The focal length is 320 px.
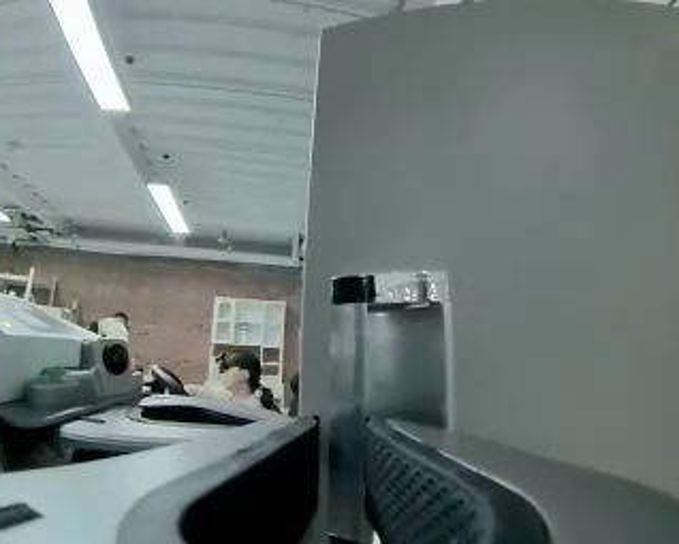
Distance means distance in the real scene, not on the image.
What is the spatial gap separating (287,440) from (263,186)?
3342 millimetres

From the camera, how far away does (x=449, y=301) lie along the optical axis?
0.110 m

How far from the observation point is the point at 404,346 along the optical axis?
111 millimetres

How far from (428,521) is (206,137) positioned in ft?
9.390

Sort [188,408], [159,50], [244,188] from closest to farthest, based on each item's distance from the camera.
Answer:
[188,408] → [159,50] → [244,188]

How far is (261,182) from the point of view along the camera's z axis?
314.0cm

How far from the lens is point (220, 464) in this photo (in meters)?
0.072

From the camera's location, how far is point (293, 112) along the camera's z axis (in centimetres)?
217.9

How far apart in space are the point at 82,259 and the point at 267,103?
4029 mm

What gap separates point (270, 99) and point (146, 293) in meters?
3.492

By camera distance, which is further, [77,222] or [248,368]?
[77,222]

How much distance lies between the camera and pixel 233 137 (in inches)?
96.51

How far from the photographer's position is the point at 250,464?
0.075 metres

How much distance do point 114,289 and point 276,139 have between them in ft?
11.411

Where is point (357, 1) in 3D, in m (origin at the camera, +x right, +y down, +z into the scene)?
(0.084, -1.371, 1.340)

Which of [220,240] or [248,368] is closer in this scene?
[248,368]

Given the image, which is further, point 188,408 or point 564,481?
point 188,408

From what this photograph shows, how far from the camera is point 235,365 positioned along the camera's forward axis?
5.849ft

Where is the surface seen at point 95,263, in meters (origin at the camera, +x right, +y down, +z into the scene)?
(-3.602, -0.103, 4.150)

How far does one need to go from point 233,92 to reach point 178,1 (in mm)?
733

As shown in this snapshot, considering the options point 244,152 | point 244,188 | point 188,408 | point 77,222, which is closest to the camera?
point 188,408

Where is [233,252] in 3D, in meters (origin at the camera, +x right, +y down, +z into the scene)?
(-1.477, -0.263, 4.408)

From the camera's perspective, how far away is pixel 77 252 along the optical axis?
13.516ft
